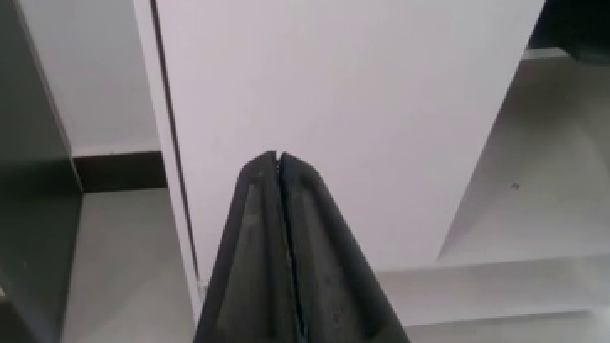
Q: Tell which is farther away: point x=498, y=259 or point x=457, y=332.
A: point x=457, y=332
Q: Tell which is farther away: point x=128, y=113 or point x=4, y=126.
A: point x=128, y=113
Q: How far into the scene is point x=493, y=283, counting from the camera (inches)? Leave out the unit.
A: 19.7
